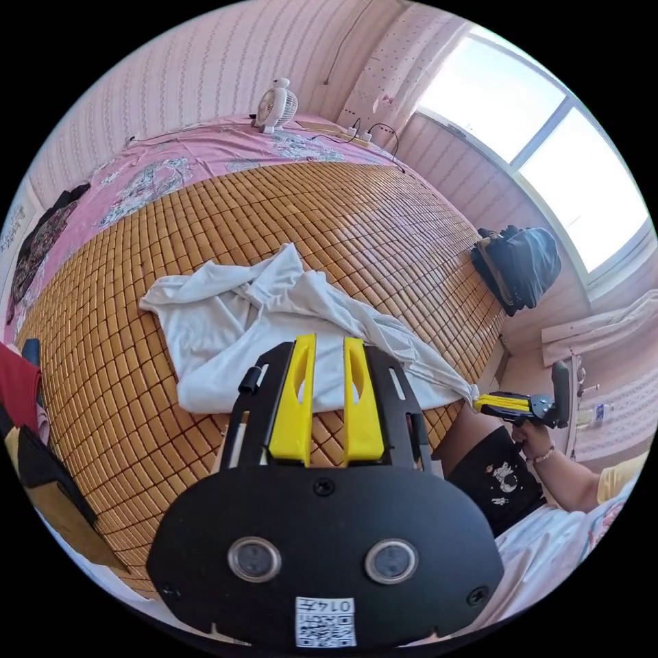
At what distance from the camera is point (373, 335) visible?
32.0 centimetres

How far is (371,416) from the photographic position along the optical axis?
7.2cm

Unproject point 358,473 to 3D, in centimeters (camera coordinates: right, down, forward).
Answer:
(0.8, 4.1, 4.9)

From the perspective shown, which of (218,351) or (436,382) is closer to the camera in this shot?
(218,351)

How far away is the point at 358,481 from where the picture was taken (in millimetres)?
47

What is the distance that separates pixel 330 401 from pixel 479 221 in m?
1.592

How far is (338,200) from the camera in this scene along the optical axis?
449mm

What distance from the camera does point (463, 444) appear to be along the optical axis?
1.067 ft

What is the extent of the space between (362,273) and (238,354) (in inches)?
10.60

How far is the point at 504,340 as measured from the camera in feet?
4.366

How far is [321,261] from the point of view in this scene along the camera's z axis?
1.155ft

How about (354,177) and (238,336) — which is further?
(354,177)

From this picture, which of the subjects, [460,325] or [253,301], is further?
[460,325]

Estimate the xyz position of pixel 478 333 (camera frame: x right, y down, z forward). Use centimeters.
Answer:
(39.4, -0.7, 42.6)

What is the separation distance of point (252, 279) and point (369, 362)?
26.3 cm

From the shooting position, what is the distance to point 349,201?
46.0 centimetres

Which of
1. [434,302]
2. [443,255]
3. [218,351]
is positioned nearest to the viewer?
[218,351]

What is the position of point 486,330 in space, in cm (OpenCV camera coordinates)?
(44.5, -1.5, 44.5)

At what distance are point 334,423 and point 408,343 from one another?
0.179 m

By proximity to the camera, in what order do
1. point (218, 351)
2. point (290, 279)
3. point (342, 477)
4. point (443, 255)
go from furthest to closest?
point (443, 255), point (290, 279), point (218, 351), point (342, 477)

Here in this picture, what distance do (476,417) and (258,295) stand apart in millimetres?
512

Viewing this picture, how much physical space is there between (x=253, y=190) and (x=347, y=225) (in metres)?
0.258

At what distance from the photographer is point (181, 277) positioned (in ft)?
0.791
